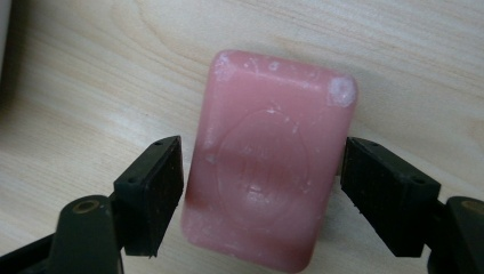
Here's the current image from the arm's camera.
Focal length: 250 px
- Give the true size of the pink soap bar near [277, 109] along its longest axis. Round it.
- 0.06 meters
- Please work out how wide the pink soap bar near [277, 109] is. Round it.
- 0.04 meters
